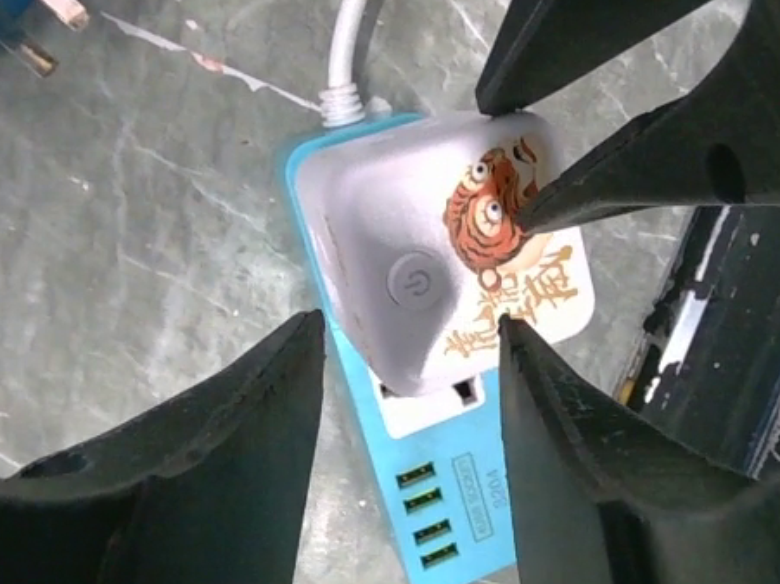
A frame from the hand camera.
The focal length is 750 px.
(1) Would a camera move just long enough to touch the teal power strip be too short to touch the white cube socket?
(1) yes (2) no
Solution: (2)
(2) If you pan a magnifier upward starting at the photo's bottom edge, which of the white cube socket or the teal power strip does it pass over first?
(1) the white cube socket (2) the teal power strip
Solution: (2)
(3) Does reaching the white cube socket with the camera take a longer move than reaching the teal power strip?
(1) no (2) yes
Solution: (1)
(4) If you slide a sheet of paper down over the printed photo from its top edge, which of the power button at (414, 277) or the teal power strip gets hidden first?
(1) the teal power strip (2) the power button
Solution: (2)
